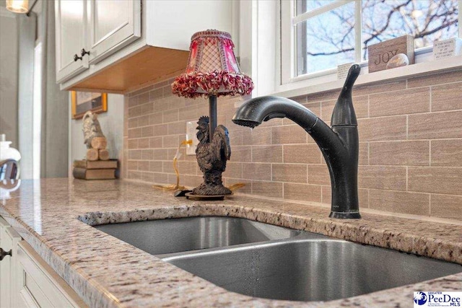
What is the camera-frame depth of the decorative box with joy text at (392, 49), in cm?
103.6
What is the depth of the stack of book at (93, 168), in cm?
236.3
